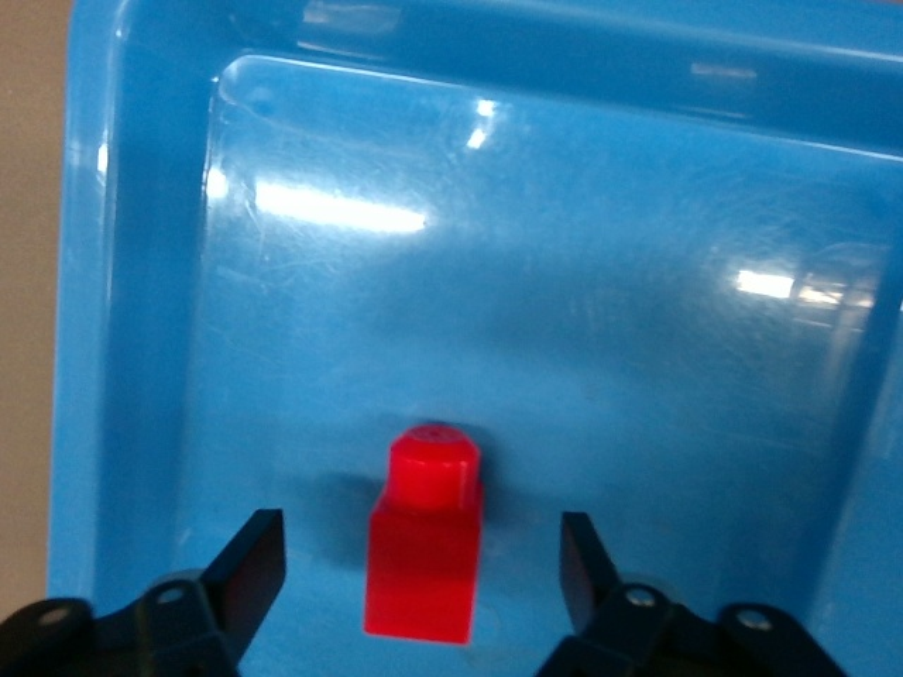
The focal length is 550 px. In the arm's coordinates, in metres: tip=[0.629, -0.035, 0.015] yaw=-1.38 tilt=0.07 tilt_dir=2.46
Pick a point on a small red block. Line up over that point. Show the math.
Small red block: pixel (423, 552)
Going straight down, the gripper lands at: (421, 551)
Offset right in the image ≈ 0.002 m
Offset up in the image ≈ 0.005 m
Image right, in the arm's axes = (cos(yaw), sin(yaw)) = (cos(-1.38), sin(-1.38)) = (0.190, -0.982)
Image up, in the arm's axes = (-sin(yaw), cos(yaw)) = (0.982, 0.190)
Move = offset right · image right + offset up · image up = 0.002 · (0.190, -0.982) + 0.005 · (0.982, 0.190) = (0.005, -0.001) m
New position = tip + move = (0.629, -0.035) + (0.005, -0.001) = (0.634, -0.036) m
Distance to move = √(0.005² + (-0.001)²) = 0.005 m
Lined up before moving (within 0.02 m)? 0.005 < 0.02, so yes
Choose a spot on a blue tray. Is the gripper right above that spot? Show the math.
Blue tray: pixel (140, 282)
Going straight down, the gripper lands at: (421, 551)
Offset right in the image ≈ -0.080 m
Offset up in the image ≈ 0.082 m
Image right, in the arm's axes = (cos(yaw), sin(yaw)) = (cos(-1.38), sin(-1.38)) = (0.190, -0.982)
Image up, in the arm's axes = (-sin(yaw), cos(yaw)) = (0.982, 0.190)
Move = offset right · image right + offset up · image up = -0.080 · (0.190, -0.982) + 0.082 · (0.982, 0.190) = (0.065, 0.094) m
New position = tip + move = (0.629, -0.035) + (0.065, 0.094) = (0.694, 0.059) m
Distance to move = √(0.065² + 0.094²) = 0.114 m
Lined up (within 0.02 m)? 0.114 ≥ 0.02, so no
